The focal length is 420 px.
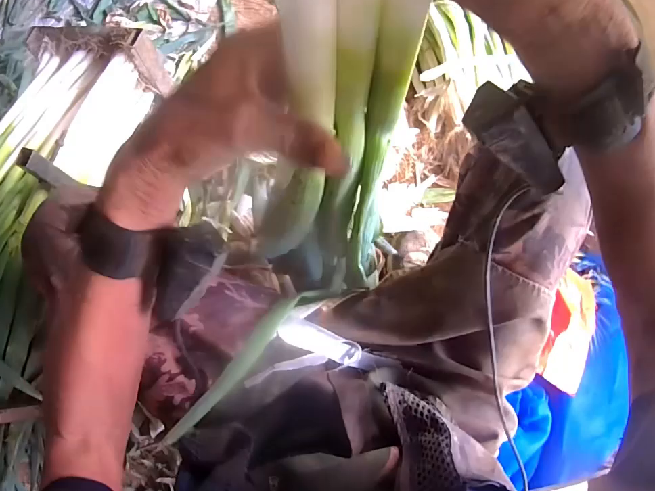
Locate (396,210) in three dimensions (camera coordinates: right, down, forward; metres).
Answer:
(0.145, -0.071, 0.863)

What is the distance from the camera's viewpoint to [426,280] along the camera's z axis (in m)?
0.455

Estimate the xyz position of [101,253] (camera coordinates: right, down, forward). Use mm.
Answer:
(-138, 6, 229)

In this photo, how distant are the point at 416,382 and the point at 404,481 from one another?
159 millimetres

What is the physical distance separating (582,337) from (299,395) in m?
0.626

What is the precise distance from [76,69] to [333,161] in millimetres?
655

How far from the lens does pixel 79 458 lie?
23.3 centimetres

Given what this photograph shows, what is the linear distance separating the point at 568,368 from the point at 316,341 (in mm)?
571

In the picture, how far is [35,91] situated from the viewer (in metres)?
0.571

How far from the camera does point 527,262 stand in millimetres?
383

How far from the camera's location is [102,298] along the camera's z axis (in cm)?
24.1

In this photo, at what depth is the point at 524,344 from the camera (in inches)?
15.94

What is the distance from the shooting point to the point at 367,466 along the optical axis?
34.1 centimetres

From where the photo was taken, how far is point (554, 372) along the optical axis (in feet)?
2.300

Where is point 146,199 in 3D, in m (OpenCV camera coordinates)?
(-0.110, -0.028, 0.238)

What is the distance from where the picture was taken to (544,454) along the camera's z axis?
68.9 centimetres
